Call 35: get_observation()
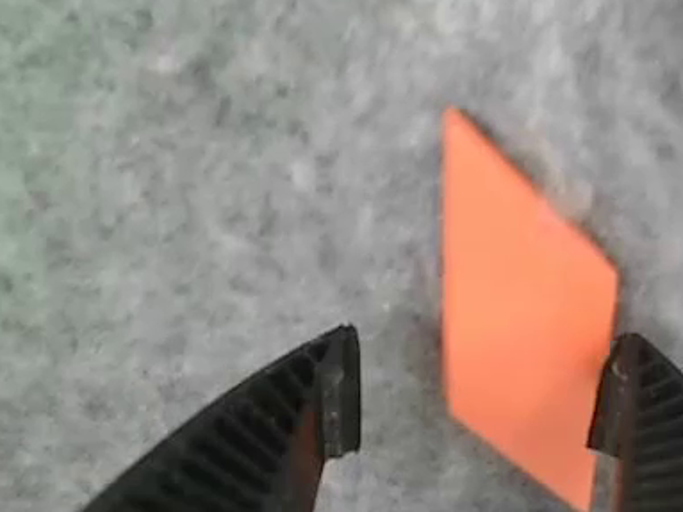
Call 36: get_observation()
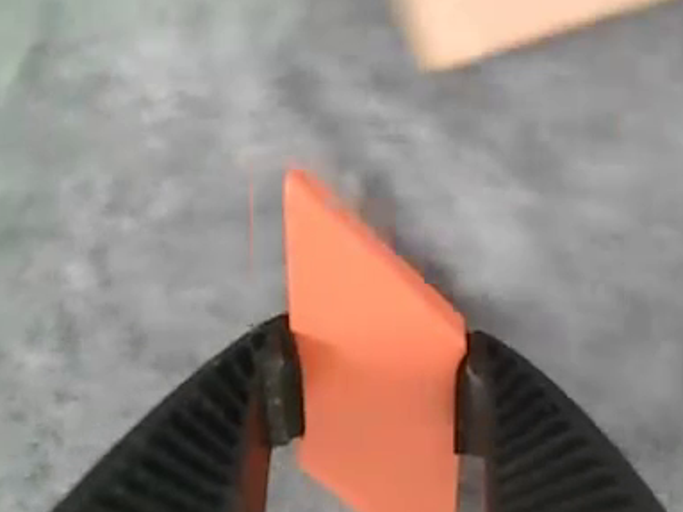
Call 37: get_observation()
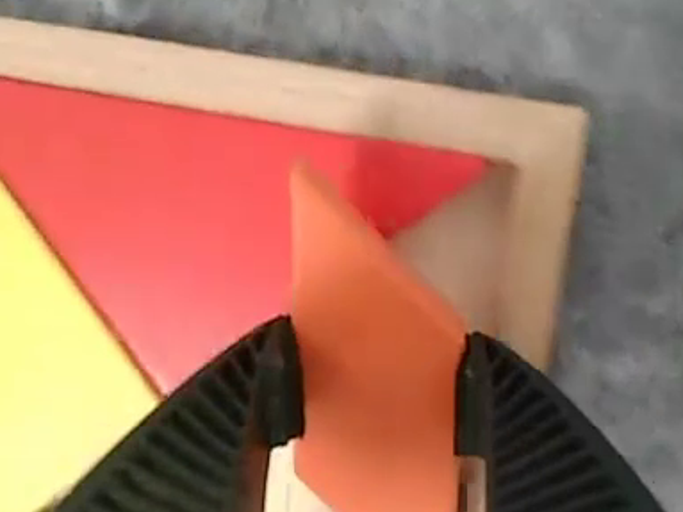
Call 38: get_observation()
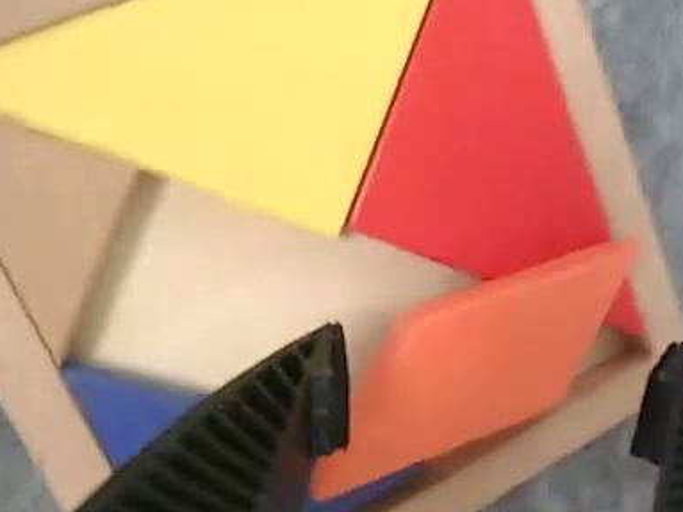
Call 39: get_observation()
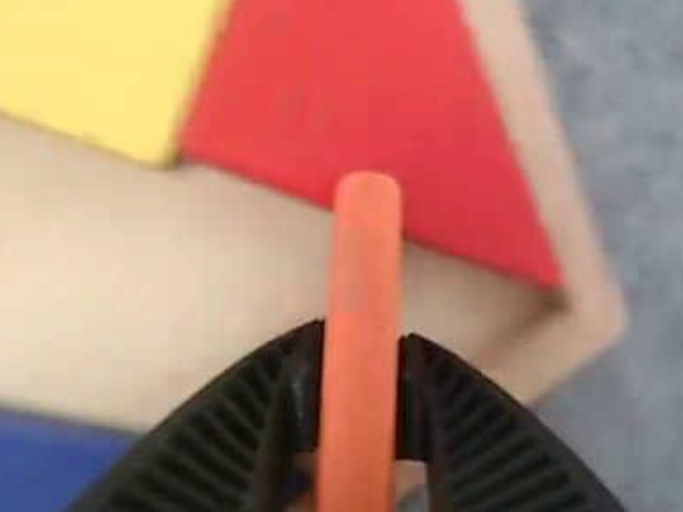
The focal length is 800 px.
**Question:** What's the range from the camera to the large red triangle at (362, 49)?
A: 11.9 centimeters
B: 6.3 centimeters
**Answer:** A

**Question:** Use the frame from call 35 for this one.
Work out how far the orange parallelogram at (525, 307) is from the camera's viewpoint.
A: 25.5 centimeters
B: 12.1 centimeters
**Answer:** B

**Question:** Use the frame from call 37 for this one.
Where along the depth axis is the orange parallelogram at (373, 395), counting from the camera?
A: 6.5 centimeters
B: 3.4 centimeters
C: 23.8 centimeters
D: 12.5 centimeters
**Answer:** D

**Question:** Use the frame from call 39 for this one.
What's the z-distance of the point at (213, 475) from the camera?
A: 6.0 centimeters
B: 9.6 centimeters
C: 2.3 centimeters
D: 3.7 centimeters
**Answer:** B

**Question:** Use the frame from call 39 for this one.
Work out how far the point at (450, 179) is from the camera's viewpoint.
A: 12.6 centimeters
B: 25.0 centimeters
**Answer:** A

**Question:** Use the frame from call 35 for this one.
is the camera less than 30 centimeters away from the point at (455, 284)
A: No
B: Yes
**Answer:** B

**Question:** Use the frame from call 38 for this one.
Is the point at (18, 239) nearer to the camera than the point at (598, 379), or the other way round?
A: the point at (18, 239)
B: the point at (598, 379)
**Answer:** A

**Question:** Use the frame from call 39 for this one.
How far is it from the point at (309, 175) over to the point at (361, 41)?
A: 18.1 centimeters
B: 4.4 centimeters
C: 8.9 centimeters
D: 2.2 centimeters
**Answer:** D

